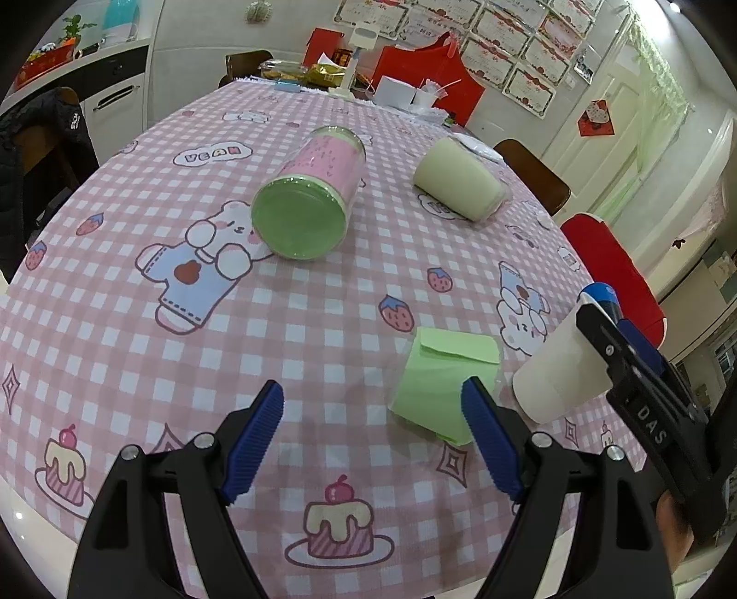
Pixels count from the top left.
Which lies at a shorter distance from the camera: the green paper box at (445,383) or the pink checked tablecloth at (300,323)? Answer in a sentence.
Of the two, the green paper box at (445,383) and the pink checked tablecloth at (300,323), the one nearest the camera is the green paper box.

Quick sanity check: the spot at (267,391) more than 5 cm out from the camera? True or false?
True

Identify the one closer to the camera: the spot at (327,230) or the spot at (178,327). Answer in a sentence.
Comparing the spot at (327,230) with the spot at (178,327), the nearer to the camera is the spot at (178,327).

